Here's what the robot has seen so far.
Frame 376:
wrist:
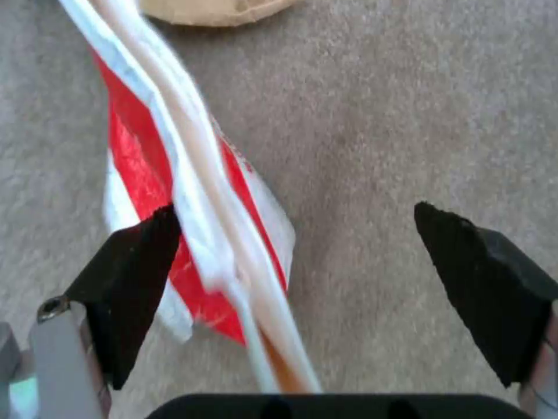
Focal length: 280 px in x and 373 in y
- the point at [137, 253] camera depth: 87 mm.
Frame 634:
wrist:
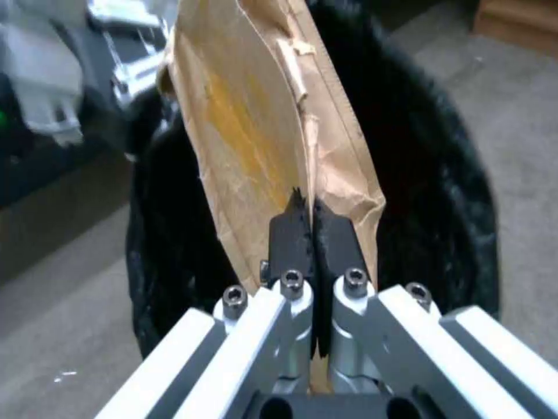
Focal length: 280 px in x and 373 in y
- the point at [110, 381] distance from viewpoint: 509 mm.
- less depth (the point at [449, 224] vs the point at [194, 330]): The point at [194, 330].
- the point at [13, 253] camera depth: 743 mm.
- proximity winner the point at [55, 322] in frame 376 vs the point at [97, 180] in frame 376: The point at [55, 322] in frame 376.
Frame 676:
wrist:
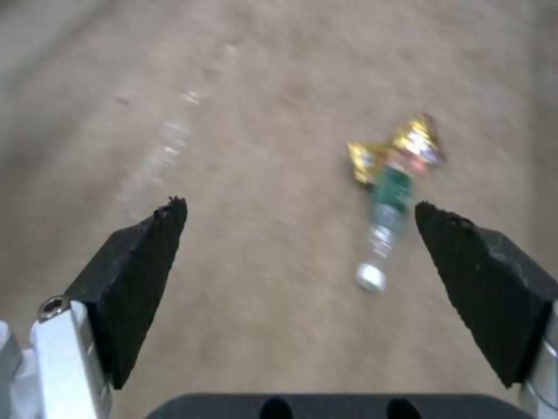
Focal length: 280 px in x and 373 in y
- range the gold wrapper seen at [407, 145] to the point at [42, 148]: 672 mm.
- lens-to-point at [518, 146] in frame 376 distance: 186 mm.
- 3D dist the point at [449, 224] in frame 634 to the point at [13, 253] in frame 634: 989 mm.
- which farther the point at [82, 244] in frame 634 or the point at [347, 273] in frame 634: The point at [82, 244] in frame 634.
